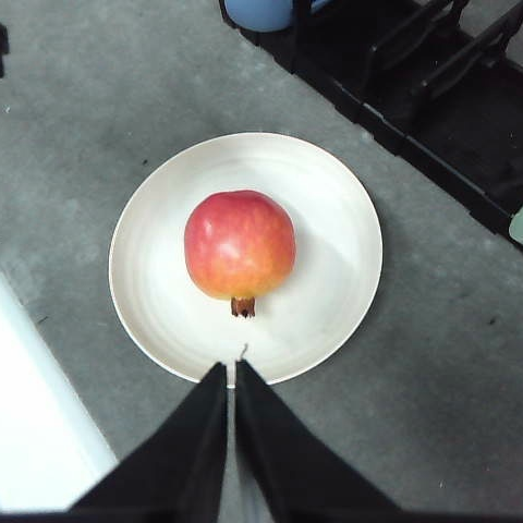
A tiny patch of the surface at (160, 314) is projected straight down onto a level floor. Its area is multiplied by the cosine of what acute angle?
18°
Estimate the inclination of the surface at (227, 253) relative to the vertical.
51°
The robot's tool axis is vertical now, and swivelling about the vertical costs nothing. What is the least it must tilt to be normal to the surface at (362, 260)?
35°
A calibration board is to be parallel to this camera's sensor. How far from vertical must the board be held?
66°
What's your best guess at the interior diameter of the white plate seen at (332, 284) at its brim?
19 centimetres
